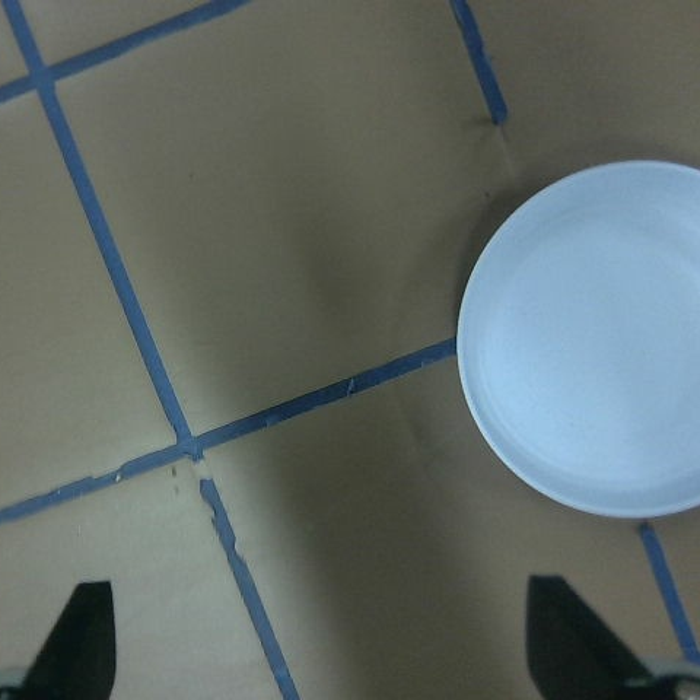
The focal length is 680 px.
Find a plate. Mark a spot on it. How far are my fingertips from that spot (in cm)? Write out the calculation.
Where the fingertips would meet: pixel (314, 595), depth ≈ 16.0 cm
Plate: pixel (589, 341), depth ≈ 40.0 cm
Forward = object depth − fingertip depth = 40.0 − 16.0 = 24.0 cm
Right of the fingertips ≈ 18.1 cm
Down from the fingertips ≈ -6.4 cm
Total distance = √(forward² + right² + down²) = √(24.0² + 18.1² + (-6.4)²) = 30.7 cm
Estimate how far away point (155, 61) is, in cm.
39.8
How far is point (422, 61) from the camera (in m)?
0.395
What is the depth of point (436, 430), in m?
0.410
